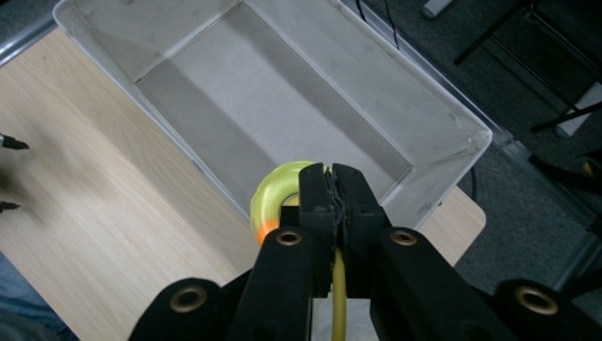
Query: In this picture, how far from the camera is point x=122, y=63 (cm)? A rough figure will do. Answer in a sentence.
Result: The distance between the lens and point x=122, y=63 is 49cm.
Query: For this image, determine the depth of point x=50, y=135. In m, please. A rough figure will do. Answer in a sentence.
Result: In this image, the depth of point x=50, y=135 is roughly 0.52m.
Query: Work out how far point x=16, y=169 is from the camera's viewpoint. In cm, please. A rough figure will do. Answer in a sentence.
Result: From where the picture was taken, point x=16, y=169 is about 50cm away.
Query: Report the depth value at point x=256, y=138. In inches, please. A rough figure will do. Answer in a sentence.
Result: Point x=256, y=138 appears at a camera distance of 21in.
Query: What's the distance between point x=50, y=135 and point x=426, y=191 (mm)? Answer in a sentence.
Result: The direct distance between point x=50, y=135 and point x=426, y=191 works out to 605mm.
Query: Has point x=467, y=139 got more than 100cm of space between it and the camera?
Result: No.
